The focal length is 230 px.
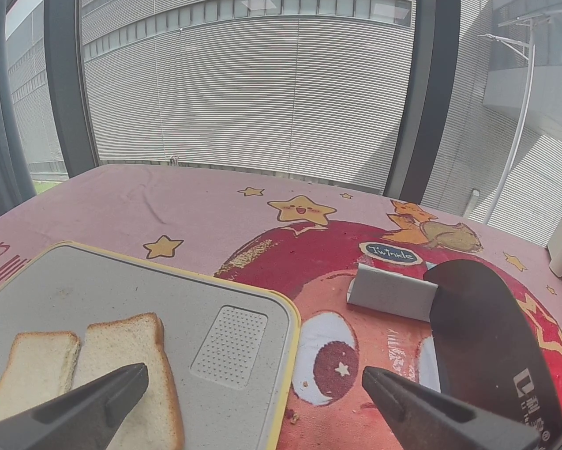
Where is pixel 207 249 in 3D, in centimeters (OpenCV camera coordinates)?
(-6.5, 2.1, 19.7)

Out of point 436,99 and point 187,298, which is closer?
point 187,298

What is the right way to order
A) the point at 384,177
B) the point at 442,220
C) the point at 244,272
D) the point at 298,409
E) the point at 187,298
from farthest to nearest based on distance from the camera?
the point at 384,177, the point at 442,220, the point at 244,272, the point at 187,298, the point at 298,409

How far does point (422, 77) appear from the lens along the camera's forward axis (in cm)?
48.5

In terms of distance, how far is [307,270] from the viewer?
186 mm

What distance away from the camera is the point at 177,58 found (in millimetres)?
684

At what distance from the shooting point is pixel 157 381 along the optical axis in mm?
81

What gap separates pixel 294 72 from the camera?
643 millimetres

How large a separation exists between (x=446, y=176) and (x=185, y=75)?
0.901 m

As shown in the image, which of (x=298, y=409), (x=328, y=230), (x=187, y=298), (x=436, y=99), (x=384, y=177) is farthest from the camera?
(x=384, y=177)

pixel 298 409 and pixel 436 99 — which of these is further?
pixel 436 99

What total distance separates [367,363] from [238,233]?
0.523 feet

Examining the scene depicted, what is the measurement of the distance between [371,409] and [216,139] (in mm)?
870

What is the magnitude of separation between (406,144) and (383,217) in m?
0.420

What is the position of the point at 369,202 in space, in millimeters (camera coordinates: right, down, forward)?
(129, -33, 331)

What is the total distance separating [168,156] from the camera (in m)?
0.888

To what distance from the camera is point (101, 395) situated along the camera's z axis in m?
0.049

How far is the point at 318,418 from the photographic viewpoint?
0.088 m

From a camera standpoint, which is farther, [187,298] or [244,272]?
[244,272]

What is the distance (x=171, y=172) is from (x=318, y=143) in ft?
1.628

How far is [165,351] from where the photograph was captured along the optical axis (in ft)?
0.346

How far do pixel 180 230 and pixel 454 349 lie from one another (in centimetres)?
24.3

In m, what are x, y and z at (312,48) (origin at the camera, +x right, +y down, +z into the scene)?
(0.102, -0.519, 0.599)
